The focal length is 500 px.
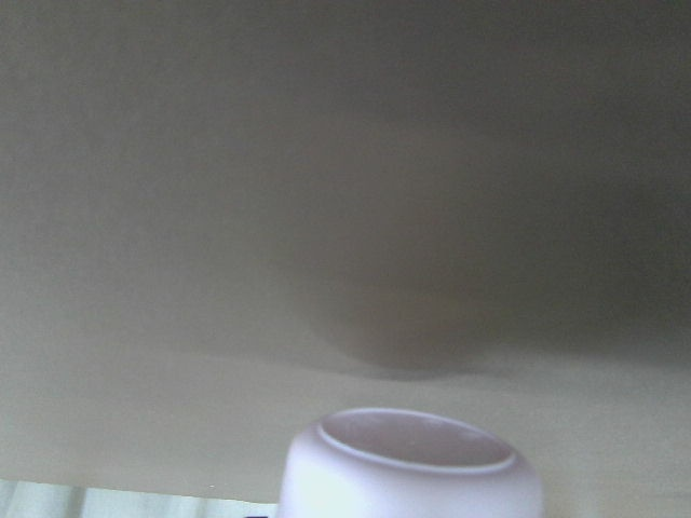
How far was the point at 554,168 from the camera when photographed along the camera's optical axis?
0.08 m

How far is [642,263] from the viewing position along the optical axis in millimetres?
97

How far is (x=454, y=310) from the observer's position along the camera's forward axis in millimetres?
121

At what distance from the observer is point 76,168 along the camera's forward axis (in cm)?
8.5

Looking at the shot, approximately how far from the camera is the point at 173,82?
0.07m

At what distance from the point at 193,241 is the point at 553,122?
7.0 centimetres

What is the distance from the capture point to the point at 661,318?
117 mm

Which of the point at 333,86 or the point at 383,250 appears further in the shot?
the point at 383,250

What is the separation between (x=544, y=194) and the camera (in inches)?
3.21

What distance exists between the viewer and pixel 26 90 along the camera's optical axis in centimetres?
7.0

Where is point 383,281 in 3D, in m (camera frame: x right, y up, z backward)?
(0.008, -0.004, -0.111)

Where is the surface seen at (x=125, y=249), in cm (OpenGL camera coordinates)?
(-4.7, 0.3, -10.7)

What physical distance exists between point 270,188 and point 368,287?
0.125ft

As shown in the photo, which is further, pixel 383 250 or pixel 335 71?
pixel 383 250

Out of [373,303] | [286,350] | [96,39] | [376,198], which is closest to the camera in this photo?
[96,39]

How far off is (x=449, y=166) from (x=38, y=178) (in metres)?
0.07

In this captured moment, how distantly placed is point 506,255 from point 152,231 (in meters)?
0.07

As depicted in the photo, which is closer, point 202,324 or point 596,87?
point 596,87

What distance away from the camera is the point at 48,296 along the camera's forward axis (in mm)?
131

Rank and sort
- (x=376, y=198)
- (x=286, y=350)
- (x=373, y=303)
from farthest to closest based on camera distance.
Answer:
1. (x=286, y=350)
2. (x=373, y=303)
3. (x=376, y=198)

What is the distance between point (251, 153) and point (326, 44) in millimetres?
24

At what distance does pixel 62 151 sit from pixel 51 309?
7.4cm

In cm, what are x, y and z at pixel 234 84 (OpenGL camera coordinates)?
(-1.5, 2.3, -6.6)
